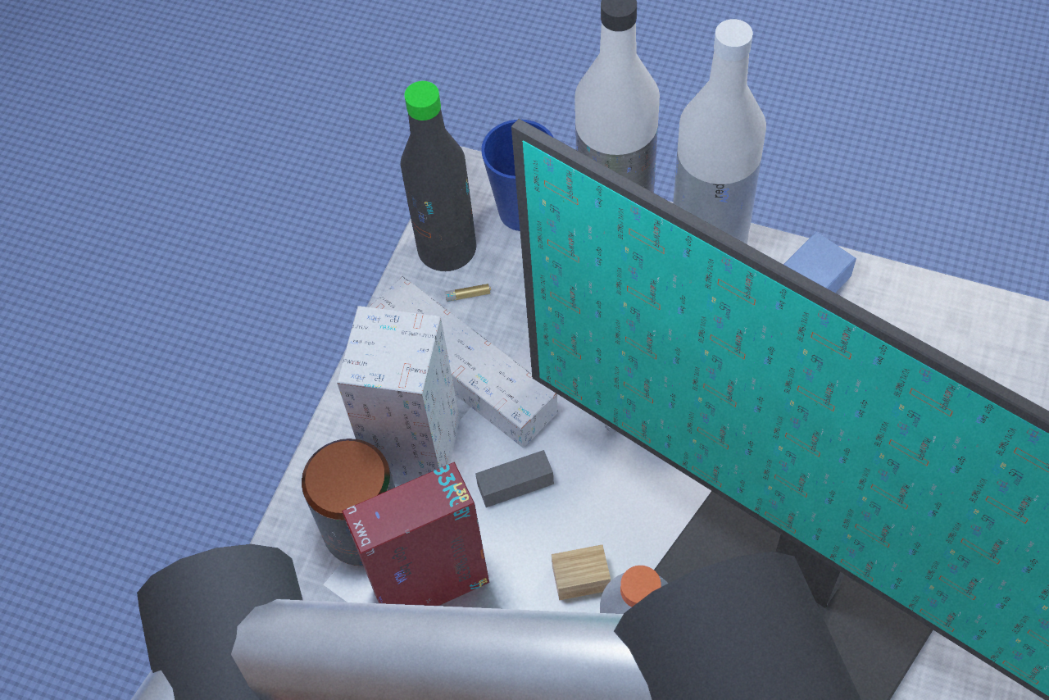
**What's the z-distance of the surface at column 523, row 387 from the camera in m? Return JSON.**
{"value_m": 1.26}

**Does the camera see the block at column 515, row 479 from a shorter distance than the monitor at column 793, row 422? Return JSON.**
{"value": false}

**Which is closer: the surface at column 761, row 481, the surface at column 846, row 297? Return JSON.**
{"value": "surface at column 761, row 481"}

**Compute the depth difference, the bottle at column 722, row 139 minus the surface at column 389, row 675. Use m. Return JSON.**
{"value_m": 0.46}

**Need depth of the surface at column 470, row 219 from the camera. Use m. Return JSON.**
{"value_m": 1.34}

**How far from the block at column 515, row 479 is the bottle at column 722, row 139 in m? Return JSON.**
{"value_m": 0.35}

